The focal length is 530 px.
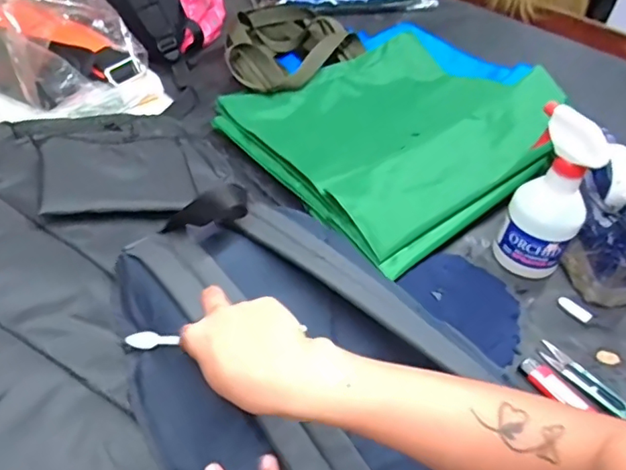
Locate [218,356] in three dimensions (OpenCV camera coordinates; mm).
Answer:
(-62, 80, 350)

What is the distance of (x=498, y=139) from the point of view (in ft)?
2.303

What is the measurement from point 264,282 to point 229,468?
0.181 metres

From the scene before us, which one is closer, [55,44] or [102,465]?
[102,465]

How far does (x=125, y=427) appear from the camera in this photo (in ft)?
1.379

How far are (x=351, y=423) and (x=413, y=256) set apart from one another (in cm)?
31.5

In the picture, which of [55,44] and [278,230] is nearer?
[278,230]

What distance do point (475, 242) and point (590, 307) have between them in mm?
149

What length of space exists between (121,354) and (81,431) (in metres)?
0.072

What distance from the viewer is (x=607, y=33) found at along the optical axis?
65.38 inches

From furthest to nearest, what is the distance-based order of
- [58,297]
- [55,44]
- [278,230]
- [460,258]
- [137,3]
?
1. [137,3]
2. [55,44]
3. [460,258]
4. [278,230]
5. [58,297]

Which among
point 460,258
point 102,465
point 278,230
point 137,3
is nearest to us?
point 102,465

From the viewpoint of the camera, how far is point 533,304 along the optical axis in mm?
597

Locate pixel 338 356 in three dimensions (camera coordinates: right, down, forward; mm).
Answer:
(17, 79, 344)

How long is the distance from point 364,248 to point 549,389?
9.26 inches

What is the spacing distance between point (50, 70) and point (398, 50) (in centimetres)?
53.4

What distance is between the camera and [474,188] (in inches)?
26.28

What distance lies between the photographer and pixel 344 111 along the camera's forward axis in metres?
0.807

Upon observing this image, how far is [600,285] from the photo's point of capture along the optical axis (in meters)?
0.590

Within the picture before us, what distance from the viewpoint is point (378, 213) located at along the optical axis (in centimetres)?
60.9

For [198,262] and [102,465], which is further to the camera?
[198,262]

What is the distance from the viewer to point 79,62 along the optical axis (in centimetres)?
71.9

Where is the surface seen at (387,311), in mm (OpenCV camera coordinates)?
(69, 70, 492)
